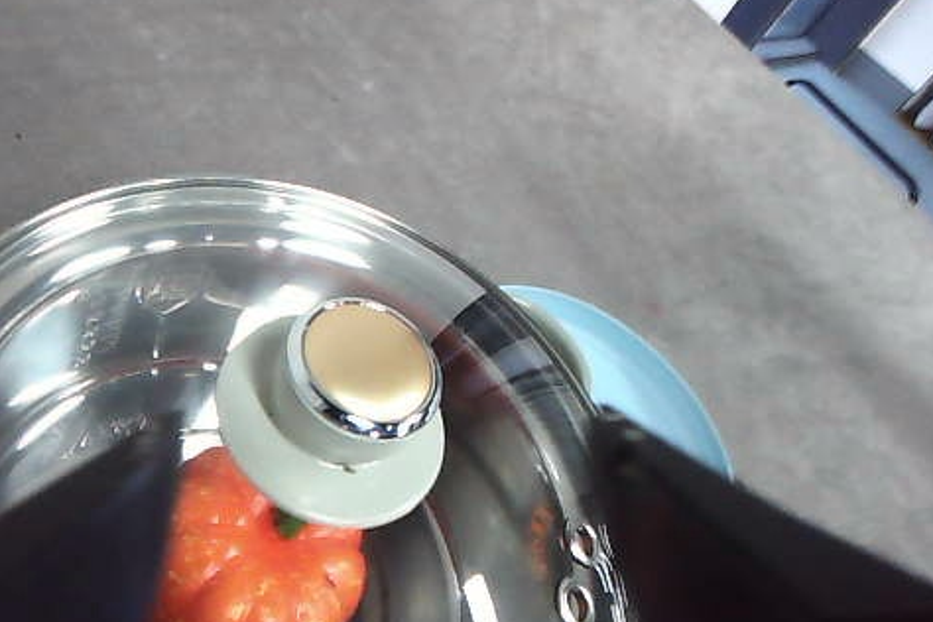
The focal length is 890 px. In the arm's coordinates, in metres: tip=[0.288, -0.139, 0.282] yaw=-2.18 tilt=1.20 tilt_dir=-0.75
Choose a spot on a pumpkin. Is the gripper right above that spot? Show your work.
Pumpkin: pixel (260, 575)
Where the gripper would land: below the image
Gap right in the image ≈ 0.017 m
Gap up in the image ≈ 0.061 m
Image right, in the arm's axes = (cos(yaw), sin(yaw)) = (cos(-2.18), sin(-2.18)) = (-0.572, -0.820)
Image up, in the arm's axes = (-sin(yaw), cos(yaw)) = (0.820, -0.572)
Move = gap right × image right + gap up × image up = 0.017 × (-0.572, -0.820) + 0.061 × (0.820, -0.572) = (0.040, -0.049) m
Target = tip + move = (0.288, -0.139) + (0.040, -0.049) = (0.328, -0.188) m
Distance to move = √(0.040² + (-0.049)²) = 0.063 m
Lined up (within 0.02 m)? 0.063 ≥ 0.02, so no
